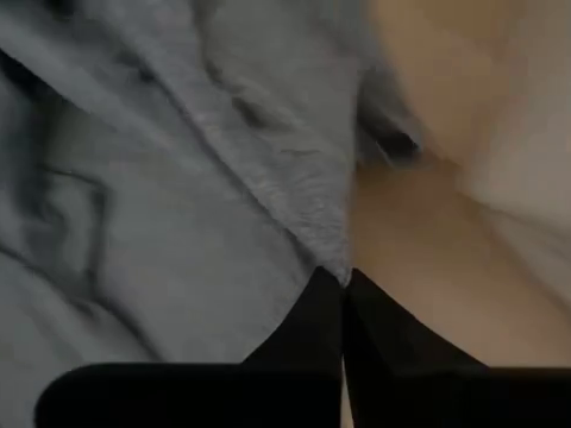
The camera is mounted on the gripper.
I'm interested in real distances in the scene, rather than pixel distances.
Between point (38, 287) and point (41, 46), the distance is 13.8 cm.
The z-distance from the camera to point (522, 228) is 15.3 cm.
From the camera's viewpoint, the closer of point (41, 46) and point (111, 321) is point (41, 46).
